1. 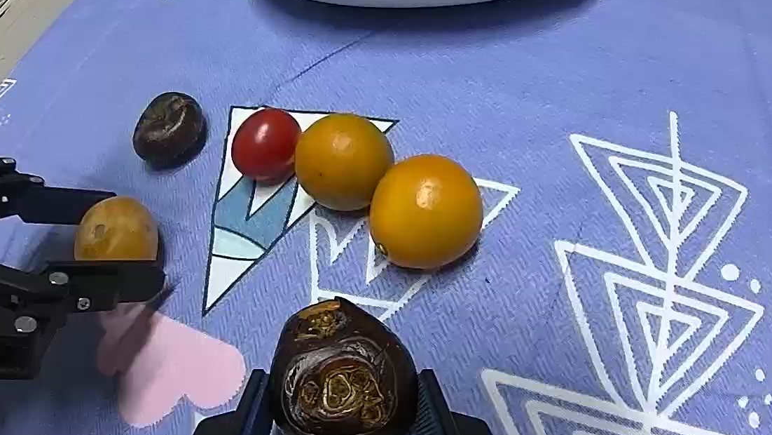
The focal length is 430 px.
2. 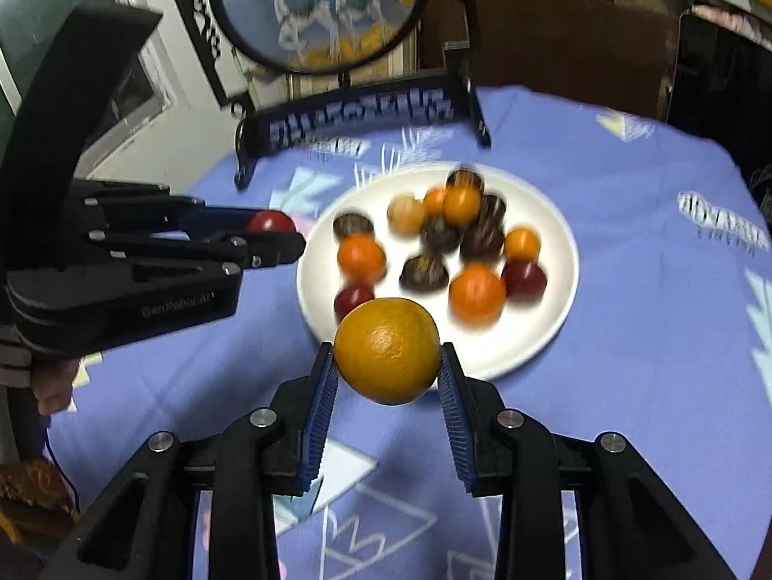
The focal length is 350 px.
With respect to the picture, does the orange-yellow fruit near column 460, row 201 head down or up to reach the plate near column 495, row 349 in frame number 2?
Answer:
down
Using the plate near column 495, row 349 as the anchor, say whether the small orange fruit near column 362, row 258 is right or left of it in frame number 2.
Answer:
left
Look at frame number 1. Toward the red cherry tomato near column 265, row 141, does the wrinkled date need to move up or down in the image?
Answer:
up
